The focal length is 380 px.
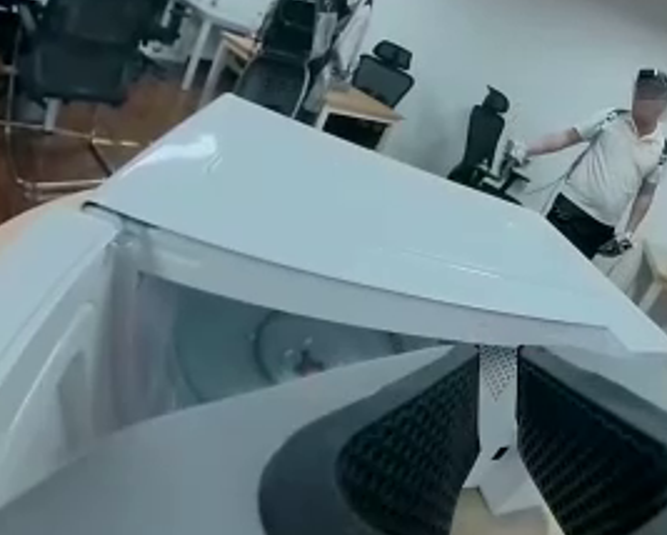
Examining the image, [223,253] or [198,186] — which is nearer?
[223,253]

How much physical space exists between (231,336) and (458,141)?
2.926 m

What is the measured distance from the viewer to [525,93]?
244.0 cm

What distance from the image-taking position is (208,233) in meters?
0.211

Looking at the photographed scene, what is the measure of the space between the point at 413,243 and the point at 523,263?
119 mm

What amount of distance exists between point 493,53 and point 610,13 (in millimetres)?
1017

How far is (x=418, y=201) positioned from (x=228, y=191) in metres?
0.189

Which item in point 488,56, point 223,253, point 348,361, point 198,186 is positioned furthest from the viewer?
point 488,56

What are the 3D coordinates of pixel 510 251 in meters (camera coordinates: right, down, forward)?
(0.164, -0.010, 0.337)

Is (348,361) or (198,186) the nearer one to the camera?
(198,186)

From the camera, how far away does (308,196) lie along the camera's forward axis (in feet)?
0.953

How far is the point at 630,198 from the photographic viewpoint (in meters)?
1.366

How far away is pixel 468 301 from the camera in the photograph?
239 millimetres

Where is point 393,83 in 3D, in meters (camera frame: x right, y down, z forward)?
(0.397, -1.439, 2.792)

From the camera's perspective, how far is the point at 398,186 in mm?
383

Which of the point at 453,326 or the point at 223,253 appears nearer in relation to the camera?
the point at 223,253

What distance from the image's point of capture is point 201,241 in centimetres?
20.6

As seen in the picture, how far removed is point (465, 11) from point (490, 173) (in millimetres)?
1458

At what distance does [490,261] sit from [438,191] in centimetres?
14.1

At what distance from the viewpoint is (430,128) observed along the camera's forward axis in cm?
305.7

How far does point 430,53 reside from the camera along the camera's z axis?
286.9 centimetres

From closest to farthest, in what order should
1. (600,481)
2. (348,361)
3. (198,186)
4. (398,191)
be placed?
(600,481), (198,186), (398,191), (348,361)

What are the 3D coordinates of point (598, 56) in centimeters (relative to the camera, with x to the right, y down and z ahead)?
(184.0, -152.0, 198.3)
